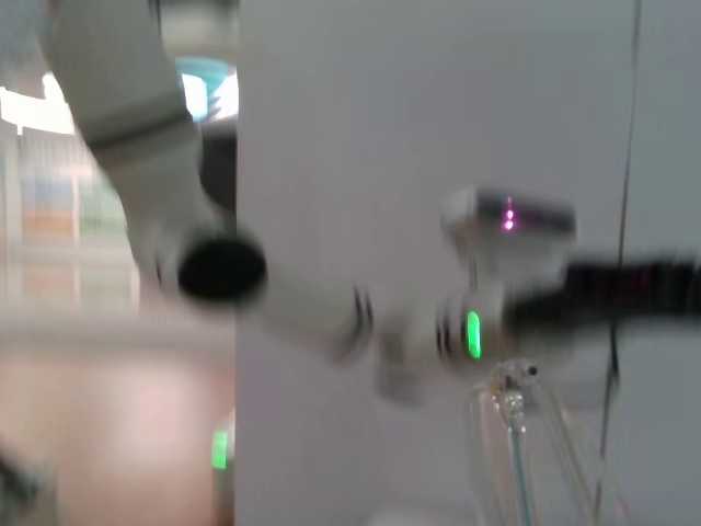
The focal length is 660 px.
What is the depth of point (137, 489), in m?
2.198
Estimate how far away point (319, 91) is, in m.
0.695
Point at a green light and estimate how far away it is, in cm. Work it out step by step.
Location: (220, 443)
Edge pixels: (218, 468), (220, 432)
Span in pixels = sqrt((220 - 218)**2 + (468 - 432)**2) = 36 px
Physical span ~ 11.2 cm
Depth = focal length * physical span / span in pixels = 660 * 11.2 / 36 = 205.3 cm
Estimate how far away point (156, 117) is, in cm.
38.3
